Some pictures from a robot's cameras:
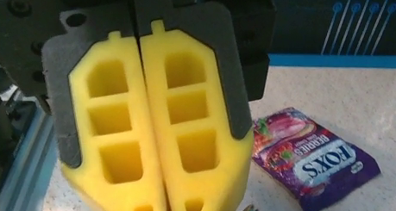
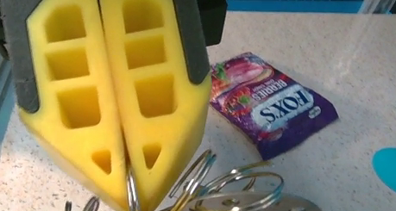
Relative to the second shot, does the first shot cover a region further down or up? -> up
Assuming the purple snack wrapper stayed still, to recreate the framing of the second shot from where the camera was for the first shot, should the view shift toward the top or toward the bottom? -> toward the bottom
